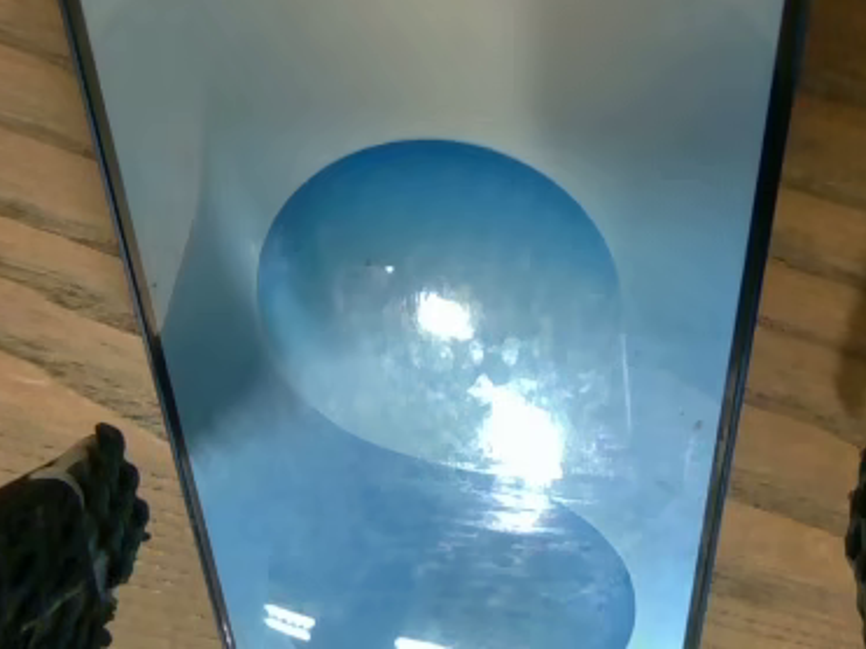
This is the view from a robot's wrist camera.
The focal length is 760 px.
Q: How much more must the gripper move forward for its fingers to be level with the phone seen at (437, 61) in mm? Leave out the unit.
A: 7
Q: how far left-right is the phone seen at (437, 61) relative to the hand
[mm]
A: left: 5
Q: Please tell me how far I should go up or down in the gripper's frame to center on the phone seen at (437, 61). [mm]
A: up: 53
